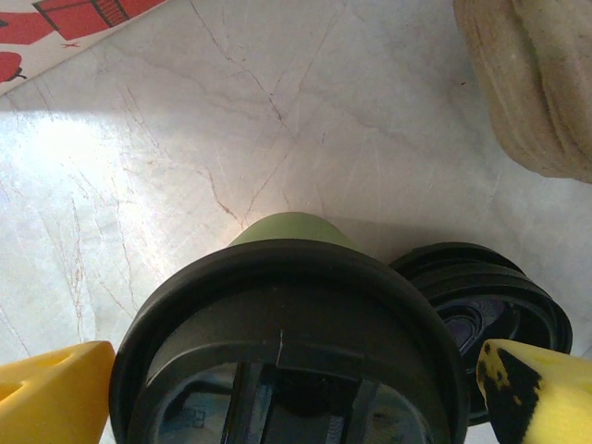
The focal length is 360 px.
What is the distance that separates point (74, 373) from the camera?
3.02 inches

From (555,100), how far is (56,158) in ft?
0.693

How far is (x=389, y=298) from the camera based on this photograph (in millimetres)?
83

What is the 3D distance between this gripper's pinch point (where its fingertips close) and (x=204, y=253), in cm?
11.4

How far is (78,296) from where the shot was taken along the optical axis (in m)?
0.202

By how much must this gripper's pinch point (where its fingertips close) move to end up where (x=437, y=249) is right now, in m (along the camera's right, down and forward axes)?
(0.065, -0.023, 0.071)

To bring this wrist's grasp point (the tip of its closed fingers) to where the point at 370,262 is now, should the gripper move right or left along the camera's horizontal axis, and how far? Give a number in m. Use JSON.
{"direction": "right", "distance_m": 0.017}

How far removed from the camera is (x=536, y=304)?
0.481 feet

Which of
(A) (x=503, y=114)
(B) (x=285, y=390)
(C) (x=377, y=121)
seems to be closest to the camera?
(B) (x=285, y=390)

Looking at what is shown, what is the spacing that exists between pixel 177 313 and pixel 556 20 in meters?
0.120

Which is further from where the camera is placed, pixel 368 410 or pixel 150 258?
pixel 150 258

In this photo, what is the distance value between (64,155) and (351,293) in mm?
172

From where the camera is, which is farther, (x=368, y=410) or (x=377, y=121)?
(x=377, y=121)

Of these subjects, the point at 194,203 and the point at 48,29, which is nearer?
the point at 48,29

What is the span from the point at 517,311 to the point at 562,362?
94mm

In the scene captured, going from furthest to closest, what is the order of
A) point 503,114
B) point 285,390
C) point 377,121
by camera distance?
point 377,121 > point 503,114 > point 285,390

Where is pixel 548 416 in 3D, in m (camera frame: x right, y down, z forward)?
(0.049, 0.037, 0.069)

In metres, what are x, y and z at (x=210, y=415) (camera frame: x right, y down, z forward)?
(-0.017, 0.040, 0.075)

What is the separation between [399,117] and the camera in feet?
0.580

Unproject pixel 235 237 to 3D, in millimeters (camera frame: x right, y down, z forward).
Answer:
(-30, 7, 192)

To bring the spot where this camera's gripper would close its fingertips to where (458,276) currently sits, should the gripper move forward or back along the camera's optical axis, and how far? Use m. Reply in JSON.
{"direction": "forward", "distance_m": 0.055}

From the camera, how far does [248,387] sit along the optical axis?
0.069 m

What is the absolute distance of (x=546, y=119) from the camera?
0.362 ft

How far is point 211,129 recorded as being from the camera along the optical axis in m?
0.179

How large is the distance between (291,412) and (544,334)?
13.9 centimetres

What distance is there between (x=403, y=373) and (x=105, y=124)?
0.580 feet

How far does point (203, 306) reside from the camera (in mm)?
79
